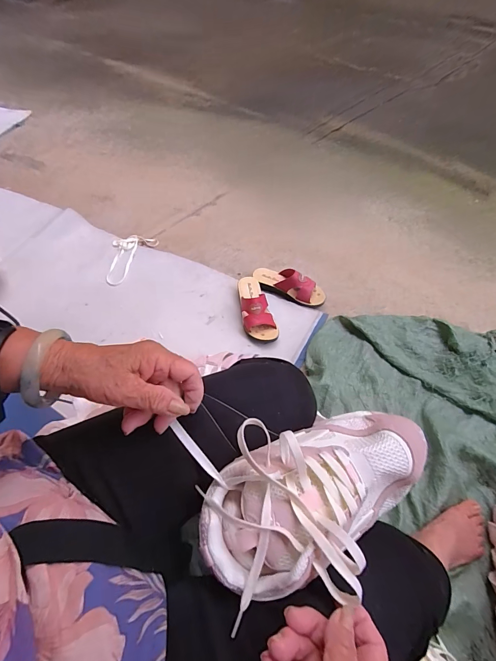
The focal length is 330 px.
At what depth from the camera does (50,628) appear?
19.8cm

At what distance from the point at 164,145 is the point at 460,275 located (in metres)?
1.41

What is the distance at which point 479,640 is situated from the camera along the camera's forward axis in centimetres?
53.4

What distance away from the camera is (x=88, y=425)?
35.4cm

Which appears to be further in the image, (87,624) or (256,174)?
(256,174)

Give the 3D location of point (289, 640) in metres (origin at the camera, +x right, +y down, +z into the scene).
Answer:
(0.029, 0.219, 0.231)

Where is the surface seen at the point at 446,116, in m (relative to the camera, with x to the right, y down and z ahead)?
(1.001, -1.078, 1.658)

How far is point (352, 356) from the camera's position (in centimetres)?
87.2

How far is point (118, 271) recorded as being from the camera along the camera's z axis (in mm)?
1061

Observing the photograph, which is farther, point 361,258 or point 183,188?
point 183,188

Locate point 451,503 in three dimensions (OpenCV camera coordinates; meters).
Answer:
(0.401, 0.340, 0.646)

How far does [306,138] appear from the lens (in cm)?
169.0

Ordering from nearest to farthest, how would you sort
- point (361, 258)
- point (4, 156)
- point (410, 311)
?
point (410, 311) → point (361, 258) → point (4, 156)

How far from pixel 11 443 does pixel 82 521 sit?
0.14 metres

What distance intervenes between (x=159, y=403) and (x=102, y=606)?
14.3cm

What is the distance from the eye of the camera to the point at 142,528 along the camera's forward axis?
0.31 m

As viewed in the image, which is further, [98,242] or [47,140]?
[47,140]

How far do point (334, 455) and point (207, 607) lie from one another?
0.18 meters

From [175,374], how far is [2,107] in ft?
7.95

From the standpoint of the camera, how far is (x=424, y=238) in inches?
46.31

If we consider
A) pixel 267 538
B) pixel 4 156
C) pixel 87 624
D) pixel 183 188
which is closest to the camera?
pixel 87 624

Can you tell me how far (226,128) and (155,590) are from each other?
6.373 feet

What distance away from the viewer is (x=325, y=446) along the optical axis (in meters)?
0.31
